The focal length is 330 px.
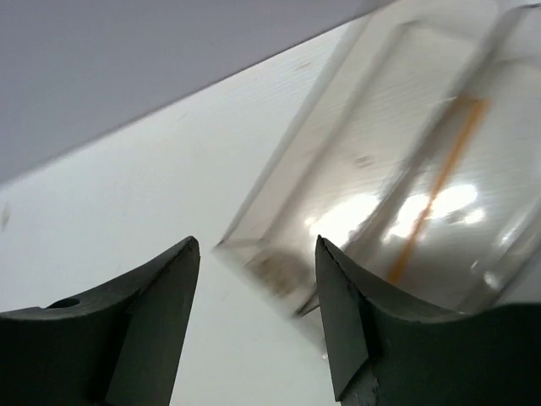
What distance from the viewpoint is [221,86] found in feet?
1.091

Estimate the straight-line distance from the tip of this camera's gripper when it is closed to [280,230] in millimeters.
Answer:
146

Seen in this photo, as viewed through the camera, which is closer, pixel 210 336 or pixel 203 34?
pixel 203 34

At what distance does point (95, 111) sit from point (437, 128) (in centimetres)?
31.9

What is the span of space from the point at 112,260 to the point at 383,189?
31.9 cm

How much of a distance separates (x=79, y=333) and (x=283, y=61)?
0.295m

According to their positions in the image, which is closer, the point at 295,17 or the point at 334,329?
the point at 334,329

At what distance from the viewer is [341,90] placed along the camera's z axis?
274 millimetres

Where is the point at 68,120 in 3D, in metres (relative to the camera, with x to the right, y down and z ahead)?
(-0.211, -0.091, 0.342)

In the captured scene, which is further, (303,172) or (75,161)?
(75,161)

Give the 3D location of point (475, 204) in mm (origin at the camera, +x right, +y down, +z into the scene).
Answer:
(142, -3, 227)

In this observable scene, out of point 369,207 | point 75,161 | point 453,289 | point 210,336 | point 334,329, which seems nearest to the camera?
point 334,329

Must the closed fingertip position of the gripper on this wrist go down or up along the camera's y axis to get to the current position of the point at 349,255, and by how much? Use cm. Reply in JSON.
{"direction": "down", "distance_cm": 2.1}

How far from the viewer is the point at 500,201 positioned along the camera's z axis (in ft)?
0.723

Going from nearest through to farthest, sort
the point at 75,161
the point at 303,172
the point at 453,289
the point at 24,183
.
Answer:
the point at 453,289 < the point at 303,172 < the point at 75,161 < the point at 24,183

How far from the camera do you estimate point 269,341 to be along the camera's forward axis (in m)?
0.296

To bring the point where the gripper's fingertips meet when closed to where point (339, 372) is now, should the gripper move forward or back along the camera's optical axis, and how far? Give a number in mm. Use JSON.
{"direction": "back", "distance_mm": 49}

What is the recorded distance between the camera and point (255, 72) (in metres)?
0.315

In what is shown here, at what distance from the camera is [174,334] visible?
0.113 metres

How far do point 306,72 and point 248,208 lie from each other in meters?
0.132

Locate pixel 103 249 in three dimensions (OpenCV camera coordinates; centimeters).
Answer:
(-20.5, 5.0, 40.4)

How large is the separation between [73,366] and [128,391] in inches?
1.00

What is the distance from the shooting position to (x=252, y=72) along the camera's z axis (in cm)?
31.6

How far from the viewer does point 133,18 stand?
0.761 ft

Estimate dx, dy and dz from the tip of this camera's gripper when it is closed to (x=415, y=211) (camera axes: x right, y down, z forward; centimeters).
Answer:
(11.4, -1.4, 9.6)

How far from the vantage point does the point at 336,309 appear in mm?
106

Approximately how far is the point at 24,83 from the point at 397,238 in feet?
1.076
